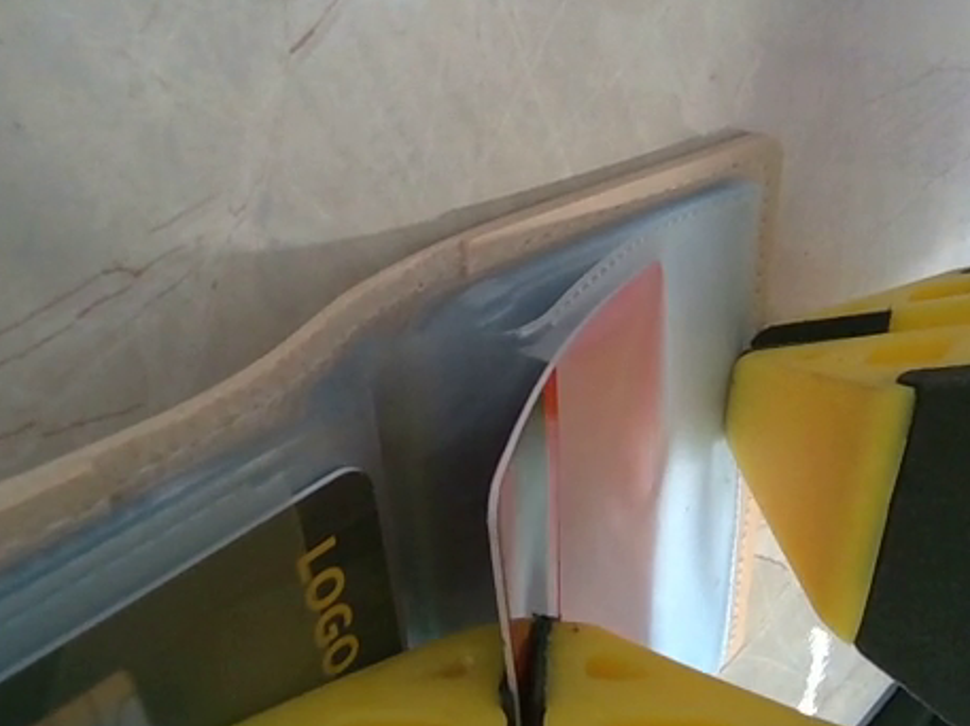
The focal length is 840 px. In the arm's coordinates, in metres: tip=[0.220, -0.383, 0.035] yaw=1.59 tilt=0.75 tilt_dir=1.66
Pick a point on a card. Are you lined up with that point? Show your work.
Card: at (576, 480)
Going straight down, the gripper lands at: (452, 608)
Gap right in the image ≈ 0.020 m
Gap up in the image ≈ 0.012 m
Image right, in the arm's axes = (cos(yaw), sin(yaw)) = (cos(1.59), sin(1.59)) = (-0.019, 1.000)
Image up, in the arm's axes = (-sin(yaw), cos(yaw)) = (-1.000, -0.019)
Move = gap right × image right + gap up × image up = 0.020 × (-0.019, 1.000) + 0.012 × (-1.000, -0.019) = (-0.012, 0.020) m
Target = tip + move = (0.220, -0.383) + (-0.012, 0.020) = (0.208, -0.363) m
Length of the move = √((-0.012)² + 0.020²) = 0.023 m
Lined up (within 0.02 m)? 0.023 ≥ 0.02, so no
